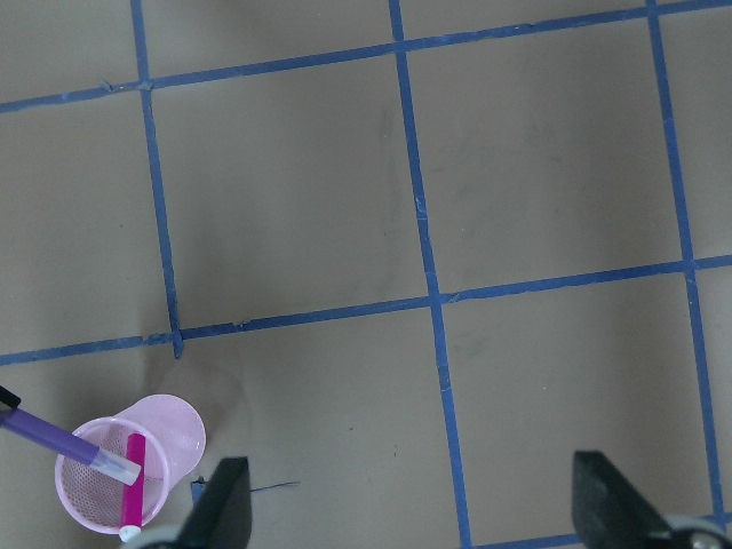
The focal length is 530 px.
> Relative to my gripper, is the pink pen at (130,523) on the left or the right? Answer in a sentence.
For alignment with the pink pen at (130,523), the direction of travel is left.
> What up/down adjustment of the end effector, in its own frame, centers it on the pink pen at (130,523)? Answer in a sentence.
The up/down offset of the pink pen at (130,523) from the tool axis, in the gripper frame, is 6.3 inches down.
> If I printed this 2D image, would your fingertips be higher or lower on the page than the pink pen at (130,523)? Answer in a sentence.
The fingertips are higher in the 2D image.
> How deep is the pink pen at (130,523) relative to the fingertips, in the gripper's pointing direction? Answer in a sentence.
The approach depth from the fingertips to the pink pen at (130,523) is about 9.0 inches.
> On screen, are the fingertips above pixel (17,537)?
Yes.
